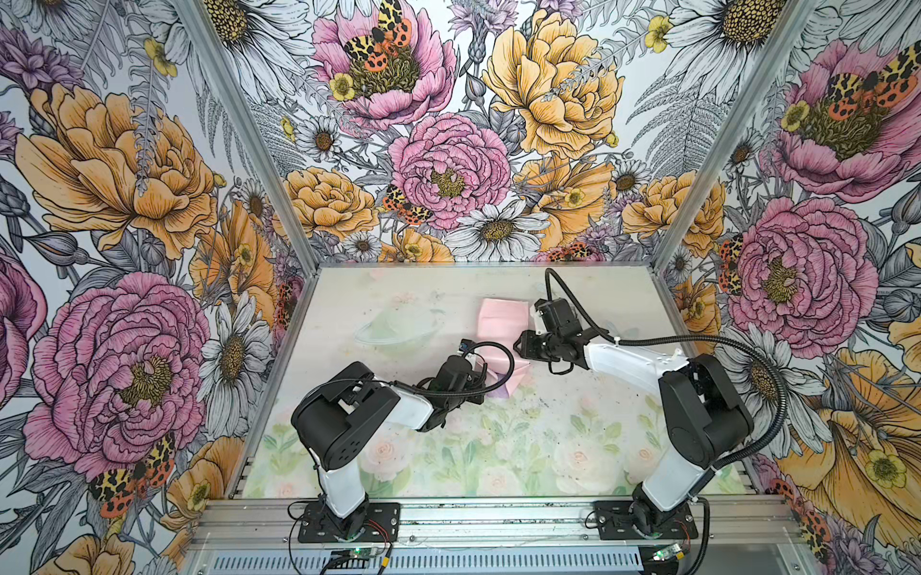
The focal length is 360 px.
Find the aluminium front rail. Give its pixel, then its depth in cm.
(218, 524), 76.5 cm
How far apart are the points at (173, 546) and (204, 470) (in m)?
0.14
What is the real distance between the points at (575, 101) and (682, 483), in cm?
84.1
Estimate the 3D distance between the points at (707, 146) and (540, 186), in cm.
44.8
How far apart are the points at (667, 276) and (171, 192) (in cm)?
137.3
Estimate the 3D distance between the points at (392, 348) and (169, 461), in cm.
52.1
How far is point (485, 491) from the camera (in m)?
0.80
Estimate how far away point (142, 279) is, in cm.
62.8
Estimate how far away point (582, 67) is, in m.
0.84
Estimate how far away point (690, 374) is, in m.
0.53
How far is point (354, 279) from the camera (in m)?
1.23
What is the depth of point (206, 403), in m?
0.78
